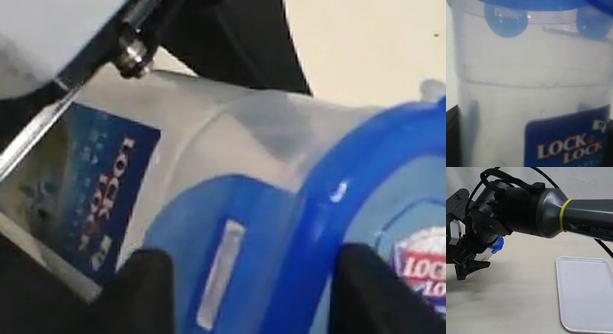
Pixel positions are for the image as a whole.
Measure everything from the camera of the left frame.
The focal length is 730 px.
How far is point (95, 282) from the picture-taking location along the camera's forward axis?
0.17 m

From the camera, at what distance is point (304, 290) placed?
11.5cm

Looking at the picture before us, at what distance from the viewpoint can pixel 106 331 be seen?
88 mm

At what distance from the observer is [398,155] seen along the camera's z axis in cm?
11.8

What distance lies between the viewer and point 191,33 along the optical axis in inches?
6.53

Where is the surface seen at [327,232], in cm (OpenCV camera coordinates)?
(1.6, 1.0, 11.3)

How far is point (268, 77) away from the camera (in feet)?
0.56

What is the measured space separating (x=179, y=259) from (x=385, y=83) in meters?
0.22

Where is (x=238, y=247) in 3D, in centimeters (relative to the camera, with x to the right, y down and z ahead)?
(0.3, 1.3, 12.0)

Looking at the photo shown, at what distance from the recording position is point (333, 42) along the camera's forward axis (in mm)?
326

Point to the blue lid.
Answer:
(419, 206)

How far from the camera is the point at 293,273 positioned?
0.374 ft

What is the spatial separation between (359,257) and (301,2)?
0.23 meters
